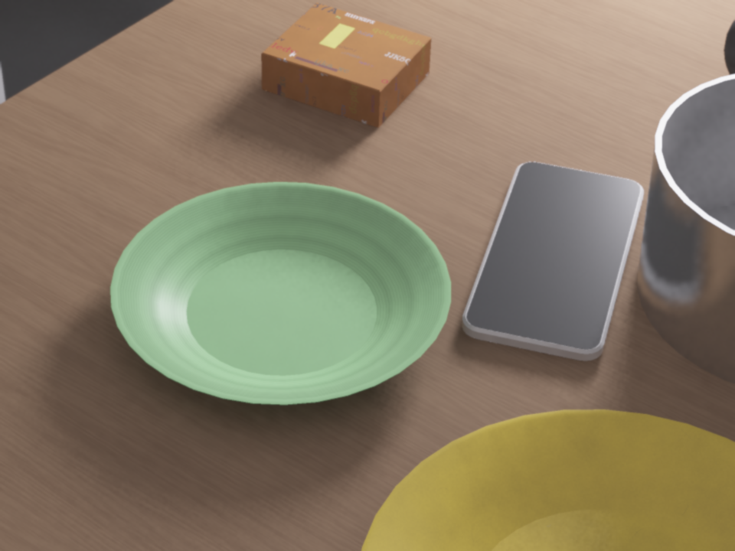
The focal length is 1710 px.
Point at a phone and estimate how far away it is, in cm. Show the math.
Position in the image: (555, 262)
Endpoints: (489, 242), (621, 277)
Size in the image = sqrt((621 - 489)**2 + (277 - 242)**2) = 137 px
Real size ~ 7.8 cm
Depth = focal length * real size / size in the image = 1710 * 7.8 / 137 = 97.4 cm
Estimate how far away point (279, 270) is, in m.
0.959
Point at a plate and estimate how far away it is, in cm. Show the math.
Position in the image: (280, 293)
Endpoints: (111, 293), (450, 293)
Size in the image = 450 - 111 = 339 px
Real size ~ 18.1 cm
Depth = focal length * real size / size in the image = 1710 * 18.1 / 339 = 91.3 cm
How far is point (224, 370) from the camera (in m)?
0.891
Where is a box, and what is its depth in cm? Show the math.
Position in the image: (346, 64)
Endpoints: (275, 41), (415, 86)
Size in the image = sqrt((415 - 275)**2 + (86 - 41)**2) = 147 px
Real size ~ 9.4 cm
Depth = focal length * real size / size in the image = 1710 * 9.4 / 147 = 109.3 cm
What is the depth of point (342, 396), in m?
0.858
